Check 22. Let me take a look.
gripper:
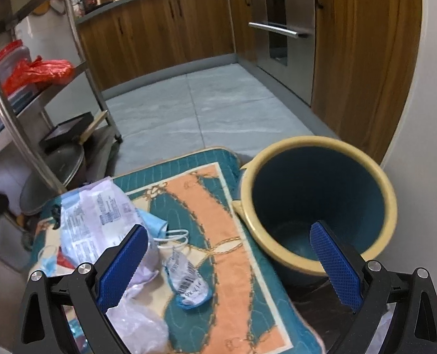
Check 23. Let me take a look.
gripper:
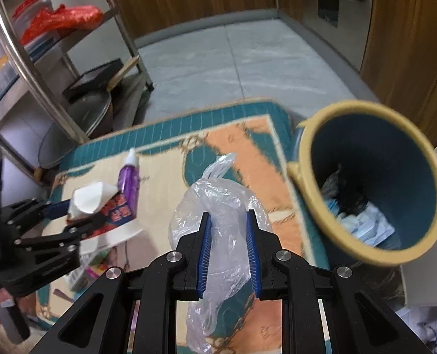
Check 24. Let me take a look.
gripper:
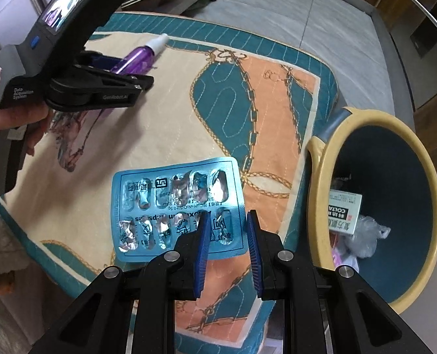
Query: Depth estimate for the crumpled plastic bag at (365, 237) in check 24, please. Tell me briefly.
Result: Maybe 0.265 m.
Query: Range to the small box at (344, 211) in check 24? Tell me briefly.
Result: Close to 0.270 m.
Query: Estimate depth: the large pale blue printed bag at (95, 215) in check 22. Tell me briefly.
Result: About 0.246 m from the camera.
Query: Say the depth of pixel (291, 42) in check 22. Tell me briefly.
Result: Approximately 0.636 m.
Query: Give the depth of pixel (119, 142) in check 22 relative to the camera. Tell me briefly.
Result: Looks like 0.936 m.
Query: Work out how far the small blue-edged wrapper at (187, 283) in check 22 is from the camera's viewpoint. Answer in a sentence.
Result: The camera is 0.209 m from the small blue-edged wrapper at (187, 283) in check 22.
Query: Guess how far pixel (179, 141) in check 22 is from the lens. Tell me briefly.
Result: About 0.857 m.
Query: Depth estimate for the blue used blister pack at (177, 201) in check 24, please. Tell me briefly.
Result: Somewhere near 0.129 m.
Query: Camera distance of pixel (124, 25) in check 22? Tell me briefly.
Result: 1.056 m from the camera.
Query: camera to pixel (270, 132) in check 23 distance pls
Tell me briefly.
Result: Looks like 0.291 m.
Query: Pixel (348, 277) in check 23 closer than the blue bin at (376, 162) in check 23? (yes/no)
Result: Yes.
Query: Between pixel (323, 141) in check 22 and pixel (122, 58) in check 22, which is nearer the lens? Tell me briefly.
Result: Pixel (323, 141) in check 22, it seems.
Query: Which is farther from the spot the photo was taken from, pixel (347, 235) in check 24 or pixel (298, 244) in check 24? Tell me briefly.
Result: Probably pixel (347, 235) in check 24.
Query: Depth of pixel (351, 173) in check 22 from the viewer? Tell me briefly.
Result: Roughly 0.327 m.
